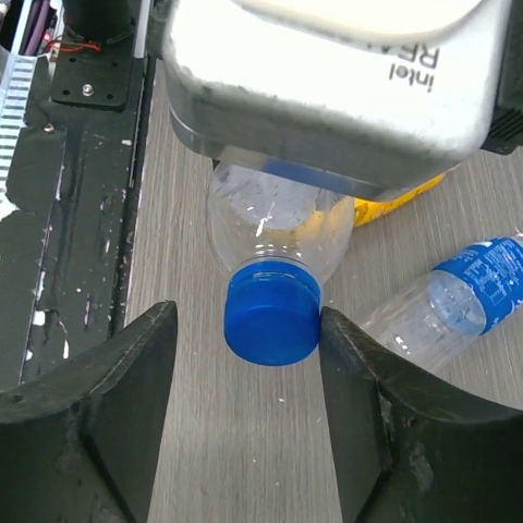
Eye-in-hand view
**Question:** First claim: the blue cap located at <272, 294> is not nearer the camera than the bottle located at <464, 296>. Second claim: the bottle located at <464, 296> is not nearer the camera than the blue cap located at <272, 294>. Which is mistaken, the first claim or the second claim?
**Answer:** The first claim.

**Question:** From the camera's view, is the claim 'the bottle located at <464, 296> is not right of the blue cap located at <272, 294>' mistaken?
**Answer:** Yes.

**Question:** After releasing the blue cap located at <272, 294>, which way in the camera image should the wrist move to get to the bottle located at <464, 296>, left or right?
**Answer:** Right.

